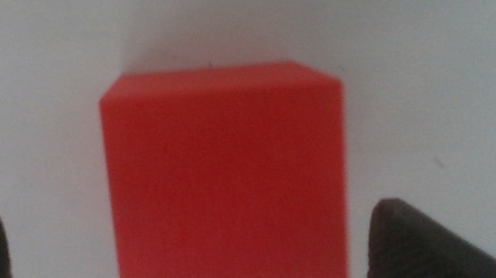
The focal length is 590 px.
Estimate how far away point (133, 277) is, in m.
0.13
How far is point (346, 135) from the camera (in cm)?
16.9
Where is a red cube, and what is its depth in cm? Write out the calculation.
Pixel: (222, 135)
Endpoints: (109, 194), (344, 177)
Span in the image = √((344 - 109)² + (194 - 177)²) = 236 px
Real span ≈ 5.3 cm
Distance from the camera = focal length · real span / span in the image = 590 · 5.3 / 236 = 13.2 cm
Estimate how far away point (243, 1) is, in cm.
16.3
